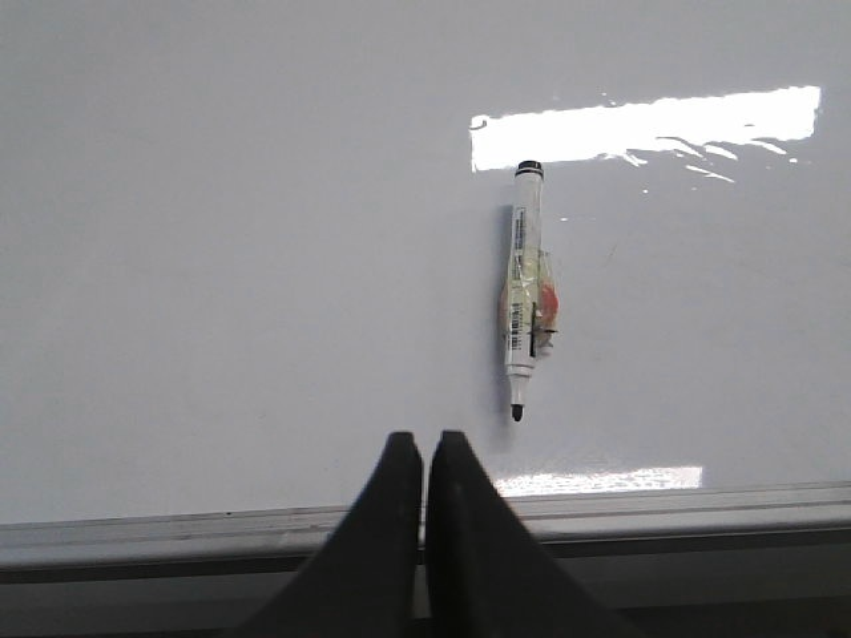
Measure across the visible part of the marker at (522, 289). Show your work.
Physical span ≈ 13.5 cm
Edge pixels: (517, 420), (528, 161)
Span in the image = sqrt((528 - 517)^2 + (420 - 161)^2) = 259 px
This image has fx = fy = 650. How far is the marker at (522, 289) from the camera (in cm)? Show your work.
Depth = focal length * physical span / span in the image = 650 * 13.5 / 259 = 33.9 cm
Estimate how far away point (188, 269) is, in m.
0.357
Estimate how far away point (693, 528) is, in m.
0.311
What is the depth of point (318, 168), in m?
0.378
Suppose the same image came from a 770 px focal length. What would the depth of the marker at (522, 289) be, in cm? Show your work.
Depth = focal length * physical span / span in the image = 770 * 13.5 / 259 = 40.1 cm
